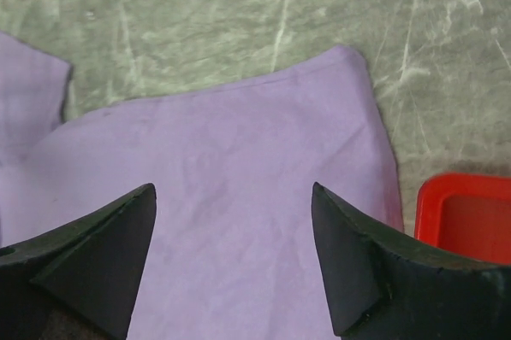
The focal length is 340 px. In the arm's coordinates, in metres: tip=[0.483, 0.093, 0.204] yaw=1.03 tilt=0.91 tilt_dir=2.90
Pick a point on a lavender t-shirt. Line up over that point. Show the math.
Lavender t-shirt: at (234, 154)
Where the gripper would land: (311, 164)
Gap right in the picture ≈ -0.080 m
Gap up in the picture ≈ 0.010 m
Picture right, in the arm's axes = (cos(yaw), sin(yaw)) = (cos(1.03), sin(1.03)) = (0.515, 0.857)
Picture up, in the arm's axes = (-sin(yaw), cos(yaw)) = (-0.857, 0.515)
Move = gap right * picture right + gap up * picture up = -0.080 * (0.515, 0.857) + 0.010 * (-0.857, 0.515) = (-0.050, -0.063) m
Goal = tip + move = (0.483, 0.093) + (-0.050, -0.063) = (0.433, 0.030) m
Length of the move = sqrt((-0.050)^2 + (-0.063)^2) = 0.080 m
Lined up before the move (within 0.02 m)? 0.080 >= 0.02, so no
